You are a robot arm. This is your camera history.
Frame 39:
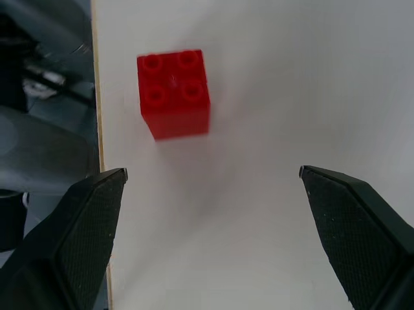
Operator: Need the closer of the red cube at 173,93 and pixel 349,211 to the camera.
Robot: pixel 349,211
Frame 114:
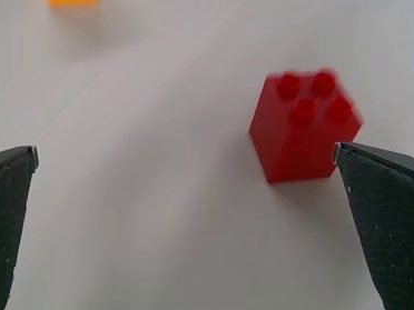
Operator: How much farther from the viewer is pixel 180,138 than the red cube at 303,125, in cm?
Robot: about 3.0 cm
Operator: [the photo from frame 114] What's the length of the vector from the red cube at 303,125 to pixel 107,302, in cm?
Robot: about 9.5 cm
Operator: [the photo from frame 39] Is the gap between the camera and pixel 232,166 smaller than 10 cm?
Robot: no
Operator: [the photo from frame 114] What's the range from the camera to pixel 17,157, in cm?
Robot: about 9.1 cm
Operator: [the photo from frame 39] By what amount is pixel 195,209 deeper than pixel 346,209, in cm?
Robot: about 6.3 cm
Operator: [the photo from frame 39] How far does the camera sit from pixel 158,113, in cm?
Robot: about 11.2 cm
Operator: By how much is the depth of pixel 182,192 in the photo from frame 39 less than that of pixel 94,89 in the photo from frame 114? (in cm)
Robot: 7.5 cm
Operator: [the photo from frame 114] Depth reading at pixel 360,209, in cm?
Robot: about 9.8 cm
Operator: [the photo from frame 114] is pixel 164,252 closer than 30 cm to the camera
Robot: yes
